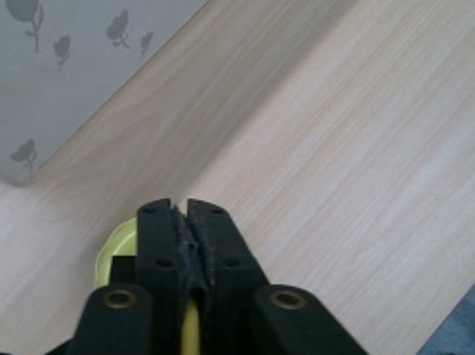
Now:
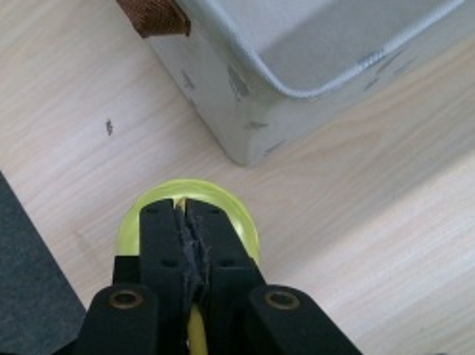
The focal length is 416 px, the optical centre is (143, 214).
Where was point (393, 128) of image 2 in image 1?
[171, 106]
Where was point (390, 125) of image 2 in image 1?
[166, 103]
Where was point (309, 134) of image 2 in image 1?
[85, 133]
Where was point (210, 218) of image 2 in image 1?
on the gripper
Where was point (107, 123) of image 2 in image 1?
out of view
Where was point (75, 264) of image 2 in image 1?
out of view
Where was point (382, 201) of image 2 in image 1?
[178, 187]
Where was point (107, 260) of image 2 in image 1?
out of view
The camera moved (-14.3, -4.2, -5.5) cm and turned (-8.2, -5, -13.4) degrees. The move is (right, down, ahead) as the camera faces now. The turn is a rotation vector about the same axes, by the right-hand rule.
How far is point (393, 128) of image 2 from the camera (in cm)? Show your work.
In image 1: (171, 106)
Lens distortion: small
Without the rotation = (171, 106) rotated by (8.2, 5, 13.4) degrees = (243, 53)
Disparity in x = 243 - 393 = -150 px
Pixels from centre = 243 - 143 = 100 px
Depth = (focal length · move right - pixels from centre · move ahead) / disparity = (416 · (-14.3) - 100 · (-5.5)) / (-150) = (-5948.8 - (-550)) / (-150) = -5398.8 / (-150) = 36.0 cm
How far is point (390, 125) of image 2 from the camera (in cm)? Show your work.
In image 1: (166, 103)
Lens distortion: small
Without the rotation = (166, 103) rotated by (8.2, 5, 13.4) degrees = (238, 48)
Disparity in x = 238 - 390 = -152 px
Pixels from centre = 238 - 143 = 95 px
Depth = (focal length · move right - pixels from centre · move ahead) / disparity = (416 · (-14.3) - 95 · (-5.5)) / (-152) = (-5948.8 - (-522.5)) / (-152) = -5426.3 / (-152) = 35.7 cm
